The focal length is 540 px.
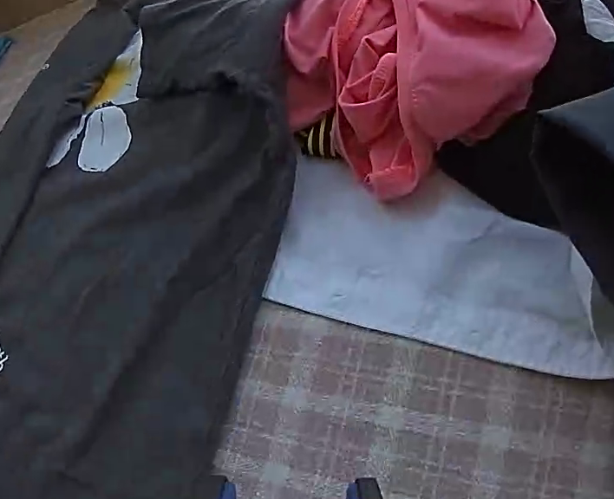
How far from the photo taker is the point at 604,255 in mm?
186

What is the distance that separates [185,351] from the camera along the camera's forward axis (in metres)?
0.272

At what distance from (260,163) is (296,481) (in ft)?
0.569

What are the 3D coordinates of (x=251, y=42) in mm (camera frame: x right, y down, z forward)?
(-32, -130, 312)

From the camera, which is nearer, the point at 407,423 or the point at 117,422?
the point at 407,423

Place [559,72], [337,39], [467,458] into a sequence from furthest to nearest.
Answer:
[337,39] → [559,72] → [467,458]

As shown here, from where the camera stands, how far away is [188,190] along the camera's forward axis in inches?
12.89

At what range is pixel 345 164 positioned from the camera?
0.308 meters

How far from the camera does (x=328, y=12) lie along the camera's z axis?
0.294 m

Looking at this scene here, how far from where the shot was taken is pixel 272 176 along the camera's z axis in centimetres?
29.7

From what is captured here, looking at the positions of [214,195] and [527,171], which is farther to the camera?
[214,195]

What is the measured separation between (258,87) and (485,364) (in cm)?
19.4

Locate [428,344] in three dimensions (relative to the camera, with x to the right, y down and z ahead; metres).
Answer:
(0.056, 0.042, 0.238)

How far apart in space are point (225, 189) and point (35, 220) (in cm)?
17.8

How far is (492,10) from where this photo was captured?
0.784 feet

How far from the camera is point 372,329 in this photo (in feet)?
0.824

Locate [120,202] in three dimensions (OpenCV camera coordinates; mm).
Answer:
(-127, -36, 350)

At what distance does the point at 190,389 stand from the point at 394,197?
14.3cm

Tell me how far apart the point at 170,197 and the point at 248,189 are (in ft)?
0.203

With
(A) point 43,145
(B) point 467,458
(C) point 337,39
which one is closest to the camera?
(B) point 467,458

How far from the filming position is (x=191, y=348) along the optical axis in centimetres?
27.1

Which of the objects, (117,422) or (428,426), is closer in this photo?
(428,426)

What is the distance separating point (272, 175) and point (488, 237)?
0.398 ft
